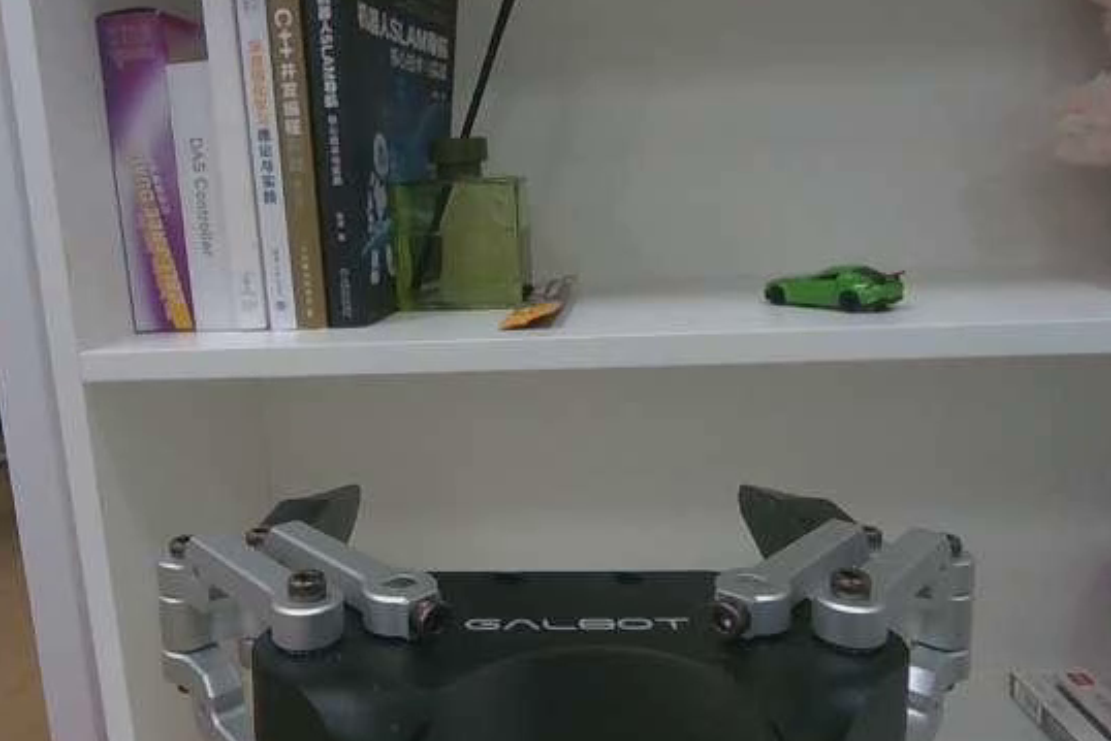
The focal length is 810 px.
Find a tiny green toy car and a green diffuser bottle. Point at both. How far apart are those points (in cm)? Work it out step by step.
Tiny green toy car: pixel (843, 287), depth ≈ 46.4 cm
Green diffuser bottle: pixel (461, 263), depth ≈ 55.5 cm
Offset in the image plane ≈ 22.5 cm
Depth offset = 55.5 − 46.4 = 9.1 cm
Total distance = √(offset in the image plane² + depth offset²) = √(22.5² + 9.1²) = 24.3 cm
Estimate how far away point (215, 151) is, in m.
0.51
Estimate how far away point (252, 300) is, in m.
0.52
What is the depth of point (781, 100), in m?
0.63
